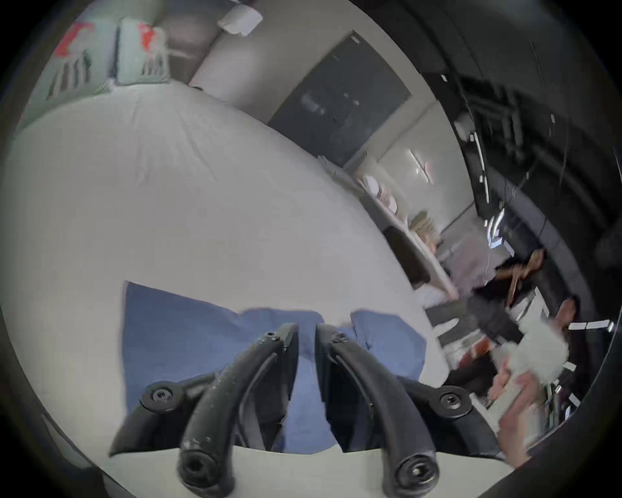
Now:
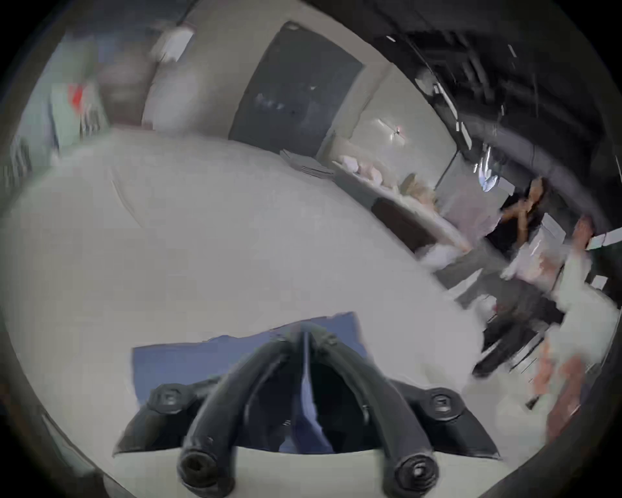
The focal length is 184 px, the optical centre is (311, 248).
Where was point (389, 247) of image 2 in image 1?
[398, 271]
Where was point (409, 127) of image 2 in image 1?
[435, 168]
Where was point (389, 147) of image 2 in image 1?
[413, 180]
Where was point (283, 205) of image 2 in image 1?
[326, 209]
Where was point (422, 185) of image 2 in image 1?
[431, 226]
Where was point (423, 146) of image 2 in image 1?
[442, 188]
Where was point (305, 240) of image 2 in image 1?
[343, 245]
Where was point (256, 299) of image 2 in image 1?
[314, 280]
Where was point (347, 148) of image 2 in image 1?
[374, 169]
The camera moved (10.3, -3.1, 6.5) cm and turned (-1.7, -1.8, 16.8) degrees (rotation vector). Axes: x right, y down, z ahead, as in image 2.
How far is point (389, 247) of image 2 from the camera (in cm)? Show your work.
Match in image 1: (398, 271)
Lens distortion: too large to triangulate
Depth: about 60.5 cm
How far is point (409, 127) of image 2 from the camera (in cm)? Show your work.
Match in image 1: (435, 168)
Lens distortion: too large to triangulate
Depth: about 297.5 cm
